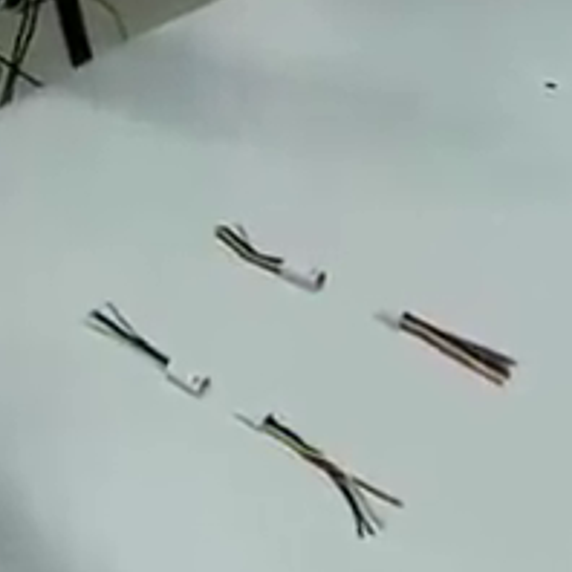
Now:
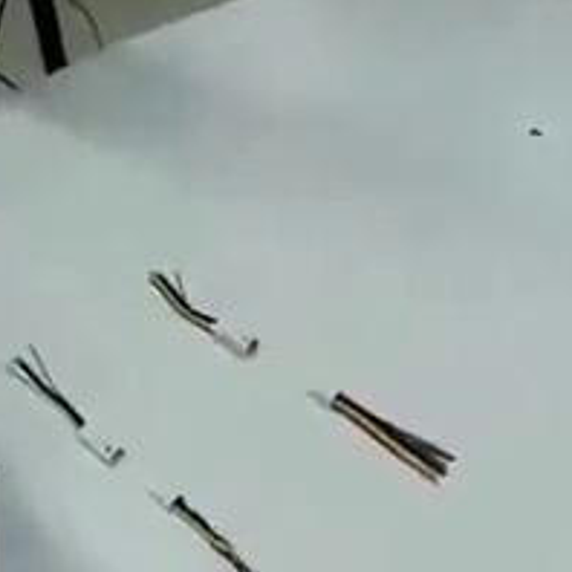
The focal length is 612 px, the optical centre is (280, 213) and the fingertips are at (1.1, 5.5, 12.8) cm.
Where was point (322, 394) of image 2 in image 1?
[389, 315]
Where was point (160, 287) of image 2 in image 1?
[226, 238]
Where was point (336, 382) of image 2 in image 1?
[400, 306]
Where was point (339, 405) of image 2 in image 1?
[406, 323]
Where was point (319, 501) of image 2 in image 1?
[397, 407]
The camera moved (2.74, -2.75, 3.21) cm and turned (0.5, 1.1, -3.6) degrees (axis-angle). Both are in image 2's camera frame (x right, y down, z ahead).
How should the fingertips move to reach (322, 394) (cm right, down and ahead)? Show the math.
Match in image 1: (389, 315)
Lens distortion: small
Corrected for the turn = (389, 315) rotated by (-0.5, -1.1, 3.6) degrees = (370, 326)
Disparity in y = 326 − 394 = -68 px
Pixels from centre = 326 − 213 = 113 px
Depth = (focal length × move down − pixels from centre × move ahead) / disparity = (612 × (-2.75) − 113 × 3.21) / (-68) = (-1683 − 362.73) / (-68) = -2045.73 / (-68) = 30.1 cm
Right of the camera ≈ 2.1 cm
Down from the camera ≈ 9.1 cm
Offset = (right, down, depth) − fingertips = (2.1, 9.1, 30.1) − (1.1, 5.5, 12.8) = (1.0, 3.6, 17.3) cm
Between the fingers? no
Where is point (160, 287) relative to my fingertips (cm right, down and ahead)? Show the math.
Match in image 1: (226, 238)
Lens distortion: small
Corrected for the turn = (226, 238) rotated by (-0.5, -1.1, 3.6) degrees = (212, 240)
Disparity in x = 212 − 160 = 52 px
Pixels from centre = 212 − 280 = -68 px
Depth = (focal length × move right − pixels from centre × move ahead) / disparity = (612 × 2.74 − (-68) × 3.21) / 52 = (1676.88 − (-218.28)) / 52 = 1895.16 / 52 = 36.4 cm
Right of the camera ≈ -7.3 cm
Down from the camera ≈ 4.5 cm
Offset = (right, down, depth) − fingertips = (-7.3, 4.5, 36.4) − (1.1, 5.5, 12.8) = (-8.4, -1.0, 23.6) cm
Between the fingers? no
